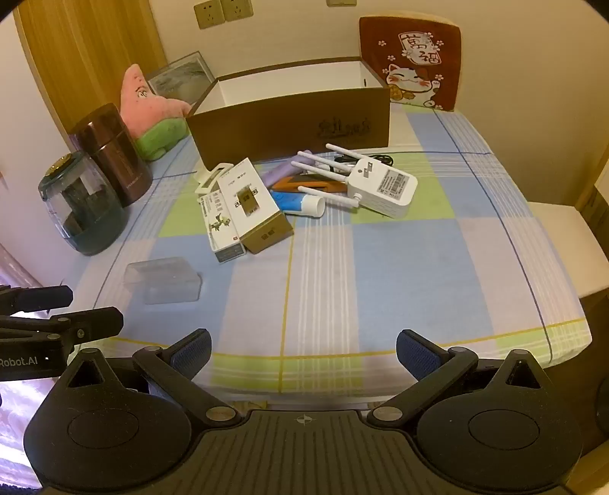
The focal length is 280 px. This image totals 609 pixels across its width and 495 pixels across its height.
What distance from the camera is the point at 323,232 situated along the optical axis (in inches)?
13.92

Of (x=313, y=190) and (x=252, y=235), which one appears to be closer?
(x=252, y=235)

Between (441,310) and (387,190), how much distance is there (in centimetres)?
15.9

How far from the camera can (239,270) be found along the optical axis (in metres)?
0.332

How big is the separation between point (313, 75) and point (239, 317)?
1.866ft

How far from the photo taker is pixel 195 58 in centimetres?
65.5

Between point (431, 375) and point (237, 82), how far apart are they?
0.701 metres

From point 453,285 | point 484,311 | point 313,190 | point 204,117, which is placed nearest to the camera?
point 484,311

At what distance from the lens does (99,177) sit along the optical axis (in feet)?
1.182

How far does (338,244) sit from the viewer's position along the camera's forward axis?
0.338 m

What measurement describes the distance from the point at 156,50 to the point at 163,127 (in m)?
0.384

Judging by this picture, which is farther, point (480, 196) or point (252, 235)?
point (480, 196)

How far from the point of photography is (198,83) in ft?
2.267

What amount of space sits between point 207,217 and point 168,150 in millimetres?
361

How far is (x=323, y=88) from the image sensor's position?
1.927 feet

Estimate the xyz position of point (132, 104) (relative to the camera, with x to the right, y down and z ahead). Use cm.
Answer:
(-38.5, -35.8, 48.4)

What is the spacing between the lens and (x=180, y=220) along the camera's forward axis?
0.419m

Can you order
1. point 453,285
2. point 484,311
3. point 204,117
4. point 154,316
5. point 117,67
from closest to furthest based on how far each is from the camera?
point 484,311
point 453,285
point 154,316
point 204,117
point 117,67

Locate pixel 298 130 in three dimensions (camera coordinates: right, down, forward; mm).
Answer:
(-8, -222, 441)

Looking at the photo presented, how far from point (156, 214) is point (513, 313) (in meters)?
0.545

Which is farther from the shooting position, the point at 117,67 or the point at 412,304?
the point at 117,67

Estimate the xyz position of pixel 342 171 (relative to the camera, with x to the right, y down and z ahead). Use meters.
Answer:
(0.059, -0.135, 0.405)

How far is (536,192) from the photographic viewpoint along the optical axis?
3.325ft
